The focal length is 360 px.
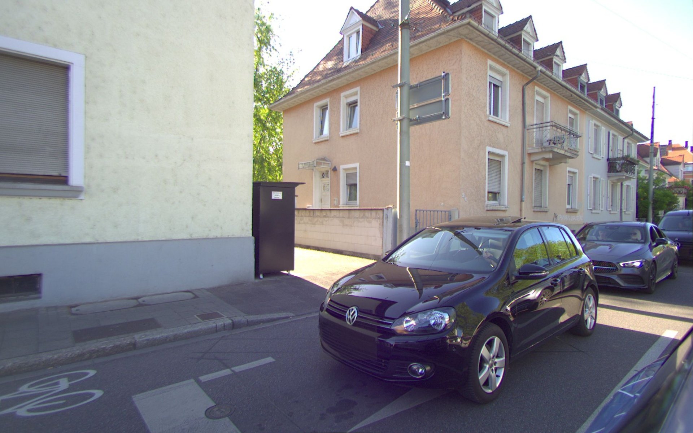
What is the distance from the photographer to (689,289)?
24.3ft

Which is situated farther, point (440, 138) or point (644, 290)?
point (440, 138)

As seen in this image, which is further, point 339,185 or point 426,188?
point 339,185

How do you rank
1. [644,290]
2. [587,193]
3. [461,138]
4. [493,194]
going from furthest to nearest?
[587,193] > [493,194] > [461,138] > [644,290]

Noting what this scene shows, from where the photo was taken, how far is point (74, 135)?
5.35m

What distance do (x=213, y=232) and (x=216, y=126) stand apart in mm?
1923

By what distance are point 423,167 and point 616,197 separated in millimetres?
19783

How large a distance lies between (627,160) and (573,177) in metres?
6.82

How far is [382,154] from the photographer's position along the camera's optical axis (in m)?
14.9

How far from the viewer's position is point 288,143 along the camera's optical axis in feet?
67.3

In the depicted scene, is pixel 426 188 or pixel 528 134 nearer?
pixel 426 188

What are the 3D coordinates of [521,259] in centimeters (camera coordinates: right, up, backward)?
(207, -52, -412)

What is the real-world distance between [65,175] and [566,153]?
59.8 ft

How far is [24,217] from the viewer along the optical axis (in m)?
5.03

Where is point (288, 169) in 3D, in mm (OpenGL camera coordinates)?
(-3061, 2392, -20581)

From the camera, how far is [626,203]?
84.1 ft

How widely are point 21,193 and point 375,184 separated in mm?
11789

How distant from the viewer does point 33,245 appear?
5029 mm

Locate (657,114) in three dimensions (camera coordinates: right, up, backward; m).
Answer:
(27.07, 8.07, -30.71)

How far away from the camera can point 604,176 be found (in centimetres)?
2236

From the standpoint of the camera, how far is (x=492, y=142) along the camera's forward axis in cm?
1344

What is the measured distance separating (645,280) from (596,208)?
676 inches

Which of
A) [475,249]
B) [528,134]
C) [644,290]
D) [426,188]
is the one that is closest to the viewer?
[475,249]
